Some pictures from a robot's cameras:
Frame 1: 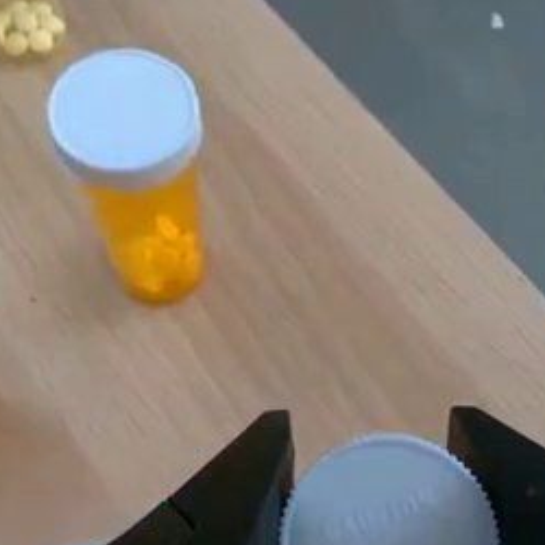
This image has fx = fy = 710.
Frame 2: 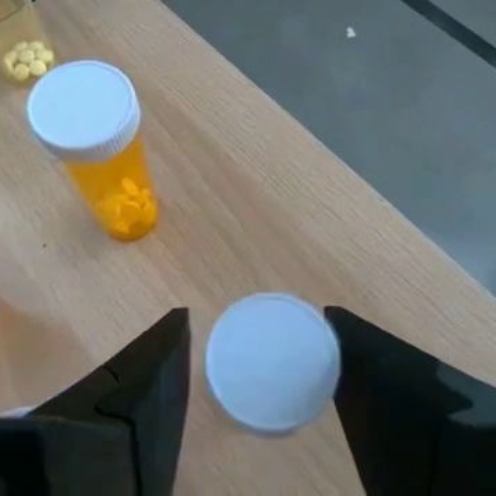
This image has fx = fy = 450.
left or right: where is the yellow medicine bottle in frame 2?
left
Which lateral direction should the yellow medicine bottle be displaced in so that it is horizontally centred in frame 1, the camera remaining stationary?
right
